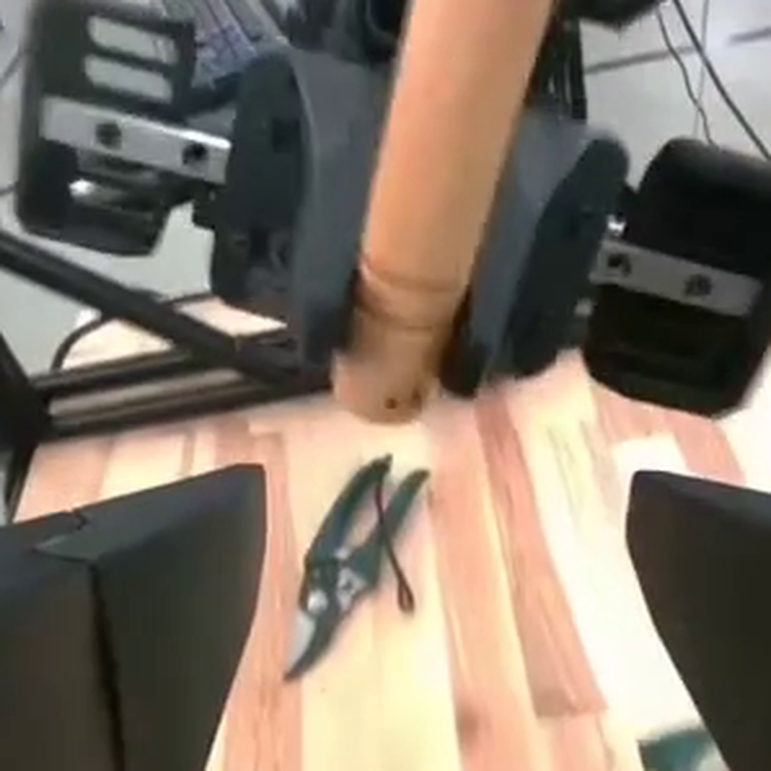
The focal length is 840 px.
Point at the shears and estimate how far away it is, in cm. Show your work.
Position in the image: (358, 567)
Edge pixels: (303, 560), (406, 577)
Span in the image = sqrt((406 - 303)^2 + (577 - 560)^2) = 104 px
Real span ≈ 6.8 cm
Depth = focal length * real span / span in the image = 840 * 6.8 / 104 = 54.9 cm
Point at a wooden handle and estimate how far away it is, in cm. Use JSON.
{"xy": [448, 128], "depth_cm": 10.5}
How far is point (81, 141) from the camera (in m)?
0.185
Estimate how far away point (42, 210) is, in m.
0.193
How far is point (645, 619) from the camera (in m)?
0.484
